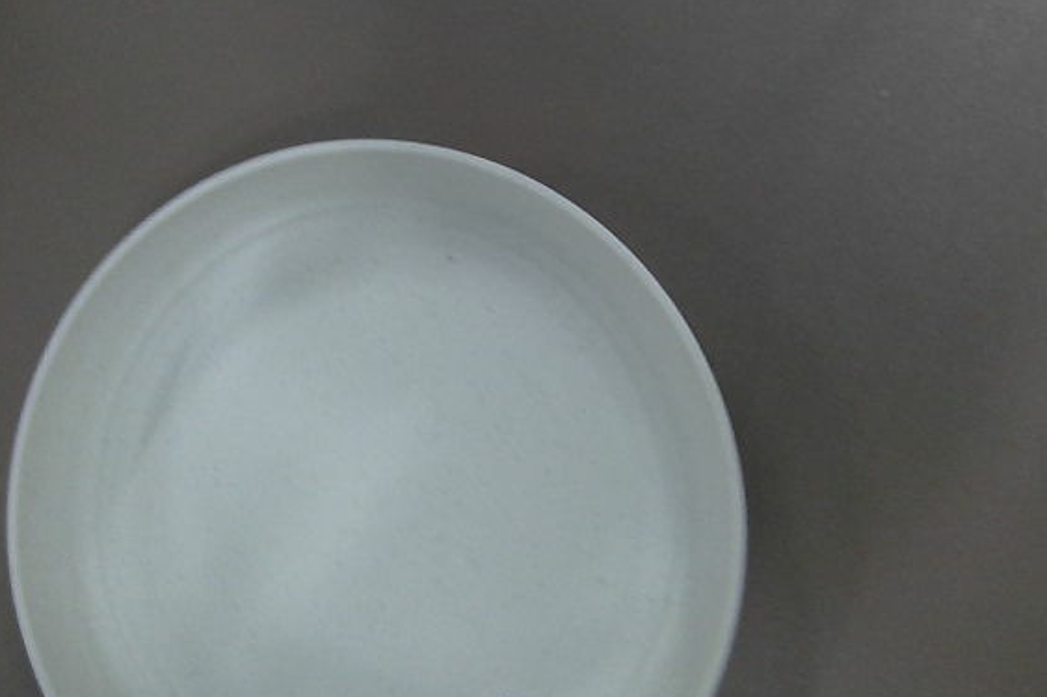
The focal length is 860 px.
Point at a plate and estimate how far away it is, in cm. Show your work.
Pixel: (376, 458)
Endpoints: (17, 436), (731, 436)
Size in pixels = 731 - 17 = 714 px
Real size ≈ 19.8 cm
Depth = focal length · real size / size in pixels = 860 · 19.8 / 714 = 23.8 cm
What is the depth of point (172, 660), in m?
0.252
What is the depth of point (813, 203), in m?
0.248
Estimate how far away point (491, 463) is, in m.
0.248
